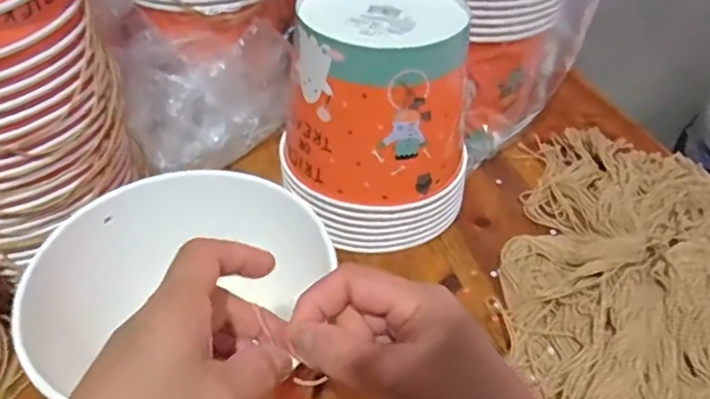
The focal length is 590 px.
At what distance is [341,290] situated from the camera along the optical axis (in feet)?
0.924

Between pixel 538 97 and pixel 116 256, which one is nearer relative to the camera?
pixel 116 256

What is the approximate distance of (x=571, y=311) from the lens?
43.8 cm

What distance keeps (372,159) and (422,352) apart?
21.7cm

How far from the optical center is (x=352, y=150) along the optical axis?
1.476ft

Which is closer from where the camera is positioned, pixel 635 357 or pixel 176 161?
pixel 635 357

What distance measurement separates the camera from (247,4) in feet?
1.807

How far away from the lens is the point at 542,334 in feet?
1.418

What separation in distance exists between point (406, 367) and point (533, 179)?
376 mm

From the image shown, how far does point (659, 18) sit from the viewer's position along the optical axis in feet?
4.434

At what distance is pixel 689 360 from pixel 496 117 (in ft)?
0.892

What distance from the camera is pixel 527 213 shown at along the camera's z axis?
1.804 feet

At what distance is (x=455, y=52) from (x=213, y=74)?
0.233 metres

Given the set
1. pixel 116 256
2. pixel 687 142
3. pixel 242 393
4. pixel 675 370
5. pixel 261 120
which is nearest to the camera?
pixel 242 393

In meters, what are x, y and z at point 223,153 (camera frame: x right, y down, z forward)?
(-0.125, -0.044, 0.563)

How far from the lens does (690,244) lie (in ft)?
1.493

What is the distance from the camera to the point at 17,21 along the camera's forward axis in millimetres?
356

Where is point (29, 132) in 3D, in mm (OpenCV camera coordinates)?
(-213, -44, 384)

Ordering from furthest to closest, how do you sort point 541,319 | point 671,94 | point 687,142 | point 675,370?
point 671,94
point 687,142
point 541,319
point 675,370

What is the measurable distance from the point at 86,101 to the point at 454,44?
262 mm

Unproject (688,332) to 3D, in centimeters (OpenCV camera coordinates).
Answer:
(22.7, 9.1, 40.9)

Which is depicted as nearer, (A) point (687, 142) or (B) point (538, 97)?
(B) point (538, 97)

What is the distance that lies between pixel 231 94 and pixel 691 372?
0.431m
